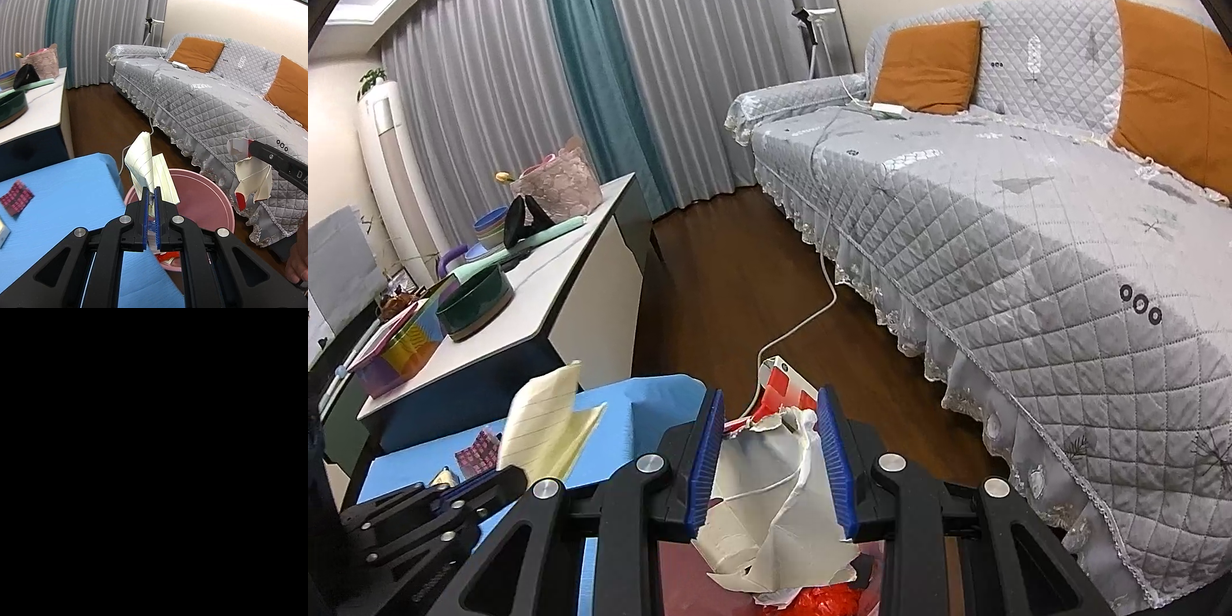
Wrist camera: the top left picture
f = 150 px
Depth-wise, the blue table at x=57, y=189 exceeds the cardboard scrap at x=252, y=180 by 9 cm.
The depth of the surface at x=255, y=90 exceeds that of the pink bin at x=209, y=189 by 47 cm.
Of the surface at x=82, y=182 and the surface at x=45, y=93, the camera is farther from the surface at x=45, y=93.
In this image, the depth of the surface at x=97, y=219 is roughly 22 cm.
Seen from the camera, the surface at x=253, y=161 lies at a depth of 15 cm.
